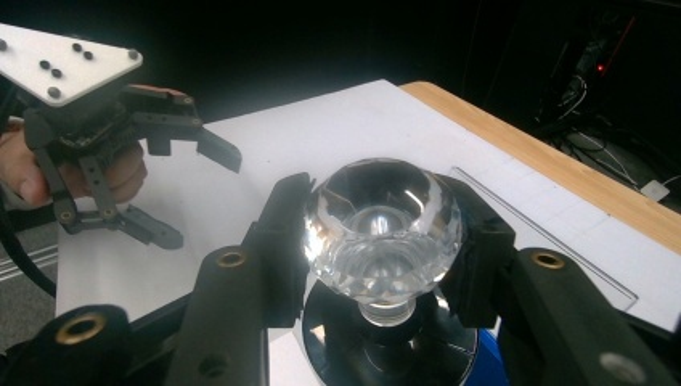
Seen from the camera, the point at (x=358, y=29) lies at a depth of 1065mm.
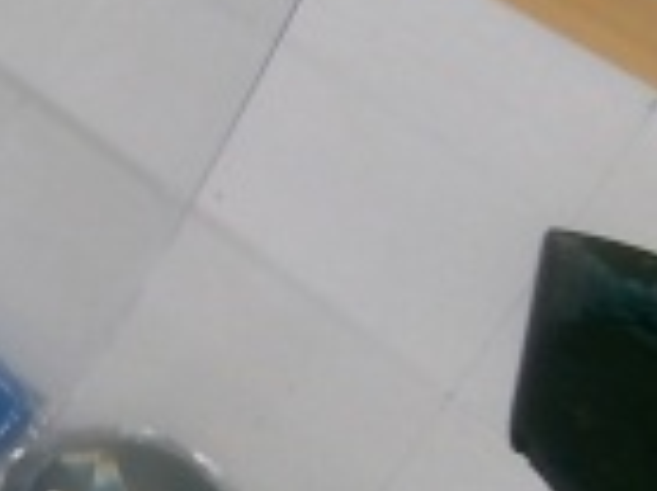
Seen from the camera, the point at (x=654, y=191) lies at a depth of 305mm.
